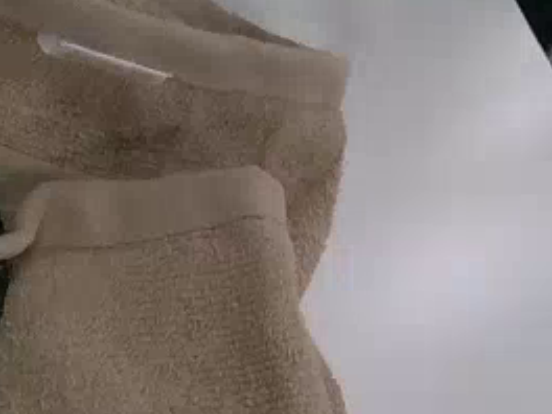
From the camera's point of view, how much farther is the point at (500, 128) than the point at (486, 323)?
0.144 metres
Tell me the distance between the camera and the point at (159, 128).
0.259 metres
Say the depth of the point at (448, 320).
0.413 metres
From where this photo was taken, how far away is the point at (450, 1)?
0.614 metres
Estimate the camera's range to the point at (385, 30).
0.500 metres
